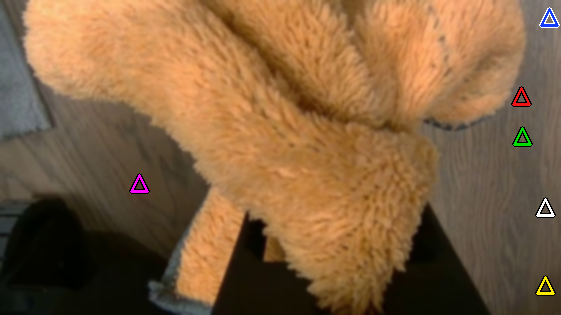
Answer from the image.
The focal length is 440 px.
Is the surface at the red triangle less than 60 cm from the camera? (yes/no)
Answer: Yes
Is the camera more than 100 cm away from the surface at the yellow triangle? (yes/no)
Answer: No
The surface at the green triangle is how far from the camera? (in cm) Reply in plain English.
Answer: Looks like 46.2 cm.
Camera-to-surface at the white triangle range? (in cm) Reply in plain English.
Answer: Its depth is about 50.3 cm.
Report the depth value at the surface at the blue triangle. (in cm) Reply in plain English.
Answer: The depth is 40.0 cm.
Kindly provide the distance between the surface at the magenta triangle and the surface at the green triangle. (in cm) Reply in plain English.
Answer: I get 43.6 cm.
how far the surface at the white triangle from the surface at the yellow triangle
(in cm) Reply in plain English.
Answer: It's about 12.4 cm.
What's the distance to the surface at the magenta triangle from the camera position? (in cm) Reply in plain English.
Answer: Its depth is about 51.2 cm.
